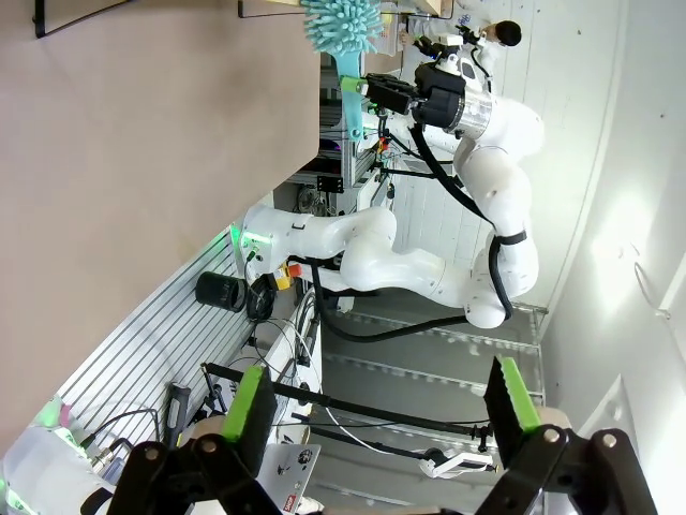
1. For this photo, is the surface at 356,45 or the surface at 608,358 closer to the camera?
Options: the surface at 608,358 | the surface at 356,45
the surface at 356,45
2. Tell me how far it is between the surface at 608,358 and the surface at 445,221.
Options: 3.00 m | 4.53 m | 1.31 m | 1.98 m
1.98 m
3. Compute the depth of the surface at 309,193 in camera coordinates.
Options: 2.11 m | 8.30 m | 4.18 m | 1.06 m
2.11 m
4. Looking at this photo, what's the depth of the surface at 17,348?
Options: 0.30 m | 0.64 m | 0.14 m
0.30 m
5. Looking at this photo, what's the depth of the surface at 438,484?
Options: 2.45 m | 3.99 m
2.45 m
